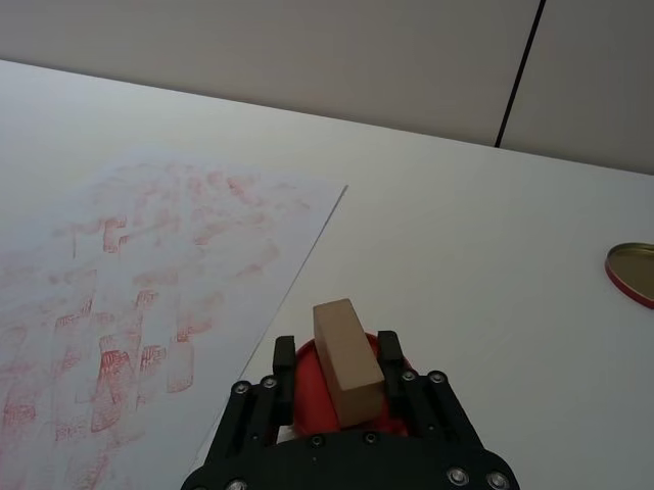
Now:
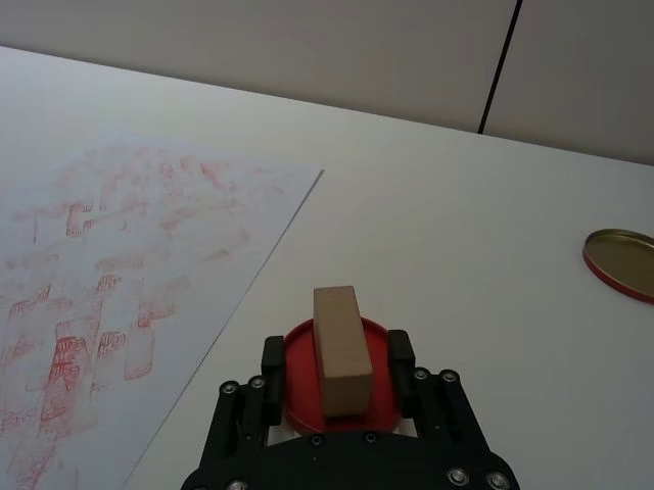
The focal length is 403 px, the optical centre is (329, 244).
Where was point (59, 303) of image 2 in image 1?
[101, 318]
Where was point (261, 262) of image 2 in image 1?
[291, 277]
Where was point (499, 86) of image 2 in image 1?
[517, 101]
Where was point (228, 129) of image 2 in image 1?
[252, 144]
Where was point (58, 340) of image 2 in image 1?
[103, 354]
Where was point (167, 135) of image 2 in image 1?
[193, 151]
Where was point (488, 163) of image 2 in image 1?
[508, 178]
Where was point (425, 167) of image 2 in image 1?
[446, 182]
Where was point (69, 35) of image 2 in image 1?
[96, 54]
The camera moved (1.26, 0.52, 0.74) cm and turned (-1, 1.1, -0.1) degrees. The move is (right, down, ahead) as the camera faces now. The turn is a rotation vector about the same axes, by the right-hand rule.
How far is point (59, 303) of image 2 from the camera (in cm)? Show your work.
In image 1: (101, 318)
Lens distortion: small
Without the rotation = (101, 318) rotated by (1, -1.1, 0.1) degrees = (91, 311)
Parallax in x = 91 - 59 = 32 px
Pixels from centre = 91 - 329 = -238 px
Depth = (focal length × move right - pixels from centre × move ahead) / parallax = (403 × 1.26 - (-238) × 0.74) / 32 = (507.78 - (-176.12)) / 32 = 683.9 / 32 = 21.4 cm
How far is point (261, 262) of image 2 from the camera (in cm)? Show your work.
In image 1: (291, 277)
Lens distortion: small
Without the rotation = (291, 277) rotated by (1, -1.1, 0.1) degrees = (283, 270)
Parallax in x = 283 - 261 = 22 px
Pixels from centre = 283 - 329 = -46 px
Depth = (focal length × move right - pixels from centre × move ahead) / parallax = (403 × 1.26 - (-46) × 0.74) / 22 = (507.78 - (-34.04)) / 22 = 541.82 / 22 = 24.6 cm
